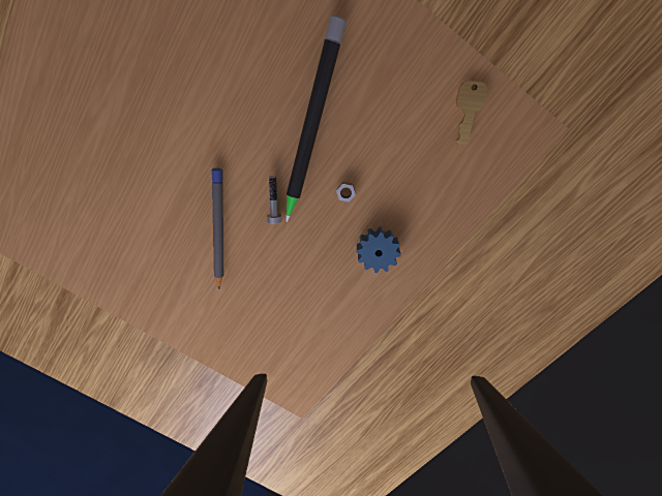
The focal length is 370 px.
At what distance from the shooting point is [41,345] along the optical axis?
0.359 metres

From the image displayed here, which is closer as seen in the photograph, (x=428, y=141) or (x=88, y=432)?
(x=428, y=141)

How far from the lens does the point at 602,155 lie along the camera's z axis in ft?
0.870

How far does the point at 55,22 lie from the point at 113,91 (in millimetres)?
52

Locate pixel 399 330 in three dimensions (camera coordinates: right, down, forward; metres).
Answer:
(0.061, 0.073, 0.331)

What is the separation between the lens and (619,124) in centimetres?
25.7

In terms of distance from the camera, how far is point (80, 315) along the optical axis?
343 mm

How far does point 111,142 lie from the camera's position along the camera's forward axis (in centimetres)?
27.9

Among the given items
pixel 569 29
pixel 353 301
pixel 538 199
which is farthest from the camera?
pixel 353 301

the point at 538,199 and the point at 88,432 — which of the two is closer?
the point at 538,199

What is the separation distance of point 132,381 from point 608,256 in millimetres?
439

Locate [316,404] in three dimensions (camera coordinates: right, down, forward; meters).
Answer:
(-0.015, 0.155, 0.370)

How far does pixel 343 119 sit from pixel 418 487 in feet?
6.152

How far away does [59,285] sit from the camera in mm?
331

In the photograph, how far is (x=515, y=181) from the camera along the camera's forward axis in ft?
0.903

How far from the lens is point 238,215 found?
297 millimetres

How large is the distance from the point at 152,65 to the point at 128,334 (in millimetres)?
234
